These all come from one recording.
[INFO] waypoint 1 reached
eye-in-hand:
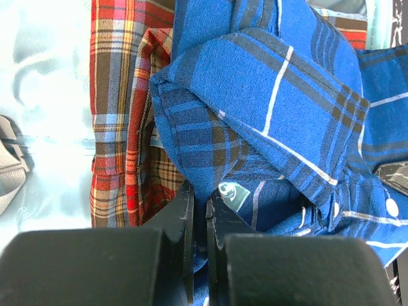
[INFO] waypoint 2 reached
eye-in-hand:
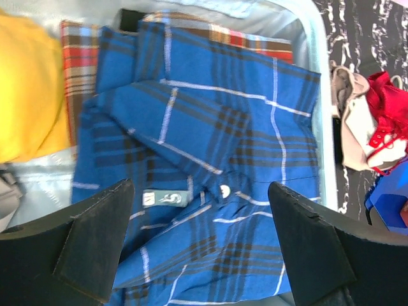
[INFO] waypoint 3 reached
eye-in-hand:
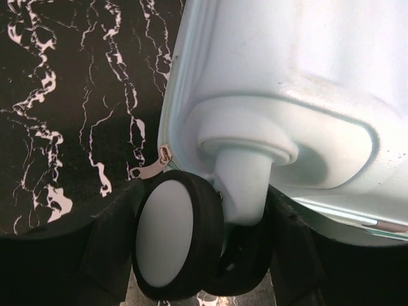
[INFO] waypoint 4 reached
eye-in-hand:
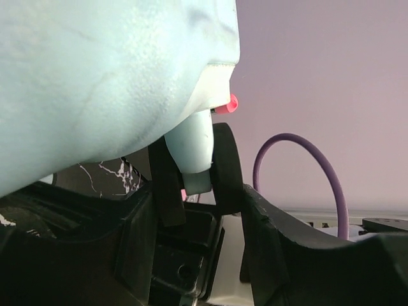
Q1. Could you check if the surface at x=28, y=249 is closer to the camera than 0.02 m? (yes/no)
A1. no

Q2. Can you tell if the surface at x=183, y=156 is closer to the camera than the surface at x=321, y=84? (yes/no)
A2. yes

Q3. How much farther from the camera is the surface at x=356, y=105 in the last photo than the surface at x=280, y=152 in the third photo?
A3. 0.436 m

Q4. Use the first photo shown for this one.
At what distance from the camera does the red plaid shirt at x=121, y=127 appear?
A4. 0.177 m

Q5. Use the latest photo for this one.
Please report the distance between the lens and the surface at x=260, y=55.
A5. 0.550 m

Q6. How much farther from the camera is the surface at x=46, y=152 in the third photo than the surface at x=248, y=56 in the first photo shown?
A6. 0.162 m

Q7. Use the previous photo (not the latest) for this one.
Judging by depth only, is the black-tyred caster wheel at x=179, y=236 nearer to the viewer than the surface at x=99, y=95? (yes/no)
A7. yes

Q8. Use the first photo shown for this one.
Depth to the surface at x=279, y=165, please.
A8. 0.138 m

